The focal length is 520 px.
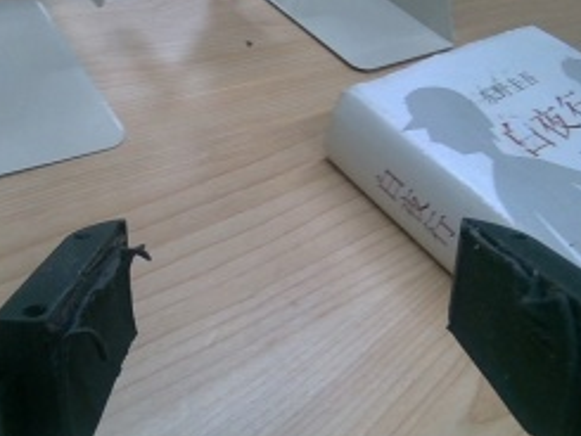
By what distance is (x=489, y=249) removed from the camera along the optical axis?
0.084 meters

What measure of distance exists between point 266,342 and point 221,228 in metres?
0.051

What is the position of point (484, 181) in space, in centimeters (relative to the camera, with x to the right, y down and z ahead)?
(7.0, -1.3, 19.5)

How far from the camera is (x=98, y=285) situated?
0.073 meters

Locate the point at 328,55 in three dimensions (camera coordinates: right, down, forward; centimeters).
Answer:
(2.1, -9.5, 30.7)

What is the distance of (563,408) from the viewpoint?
0.233 ft

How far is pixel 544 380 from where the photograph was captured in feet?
0.244

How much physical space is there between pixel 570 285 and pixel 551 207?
0.133 meters

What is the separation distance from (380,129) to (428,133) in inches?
0.71

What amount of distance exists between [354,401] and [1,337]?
0.433ft

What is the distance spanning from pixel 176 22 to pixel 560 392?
0.282 meters

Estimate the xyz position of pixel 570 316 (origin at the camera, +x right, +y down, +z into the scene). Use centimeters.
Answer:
(3.6, 1.3, 7.0)

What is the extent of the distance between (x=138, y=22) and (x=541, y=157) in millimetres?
217

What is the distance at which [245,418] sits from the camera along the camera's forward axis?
0.156 meters

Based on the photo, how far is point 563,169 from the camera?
0.210m

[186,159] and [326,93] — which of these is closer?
[186,159]

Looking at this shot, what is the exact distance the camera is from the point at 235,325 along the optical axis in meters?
0.177

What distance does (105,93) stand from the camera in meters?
0.240

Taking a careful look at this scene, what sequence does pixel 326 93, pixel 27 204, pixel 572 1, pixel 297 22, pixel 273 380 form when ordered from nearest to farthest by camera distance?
pixel 273 380 < pixel 27 204 < pixel 326 93 < pixel 297 22 < pixel 572 1

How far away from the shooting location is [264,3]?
0.333 m

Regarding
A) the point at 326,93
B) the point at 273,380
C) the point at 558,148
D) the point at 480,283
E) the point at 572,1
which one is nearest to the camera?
the point at 480,283

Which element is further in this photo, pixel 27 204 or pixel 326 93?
pixel 326 93

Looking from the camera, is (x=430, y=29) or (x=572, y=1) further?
(x=572, y=1)
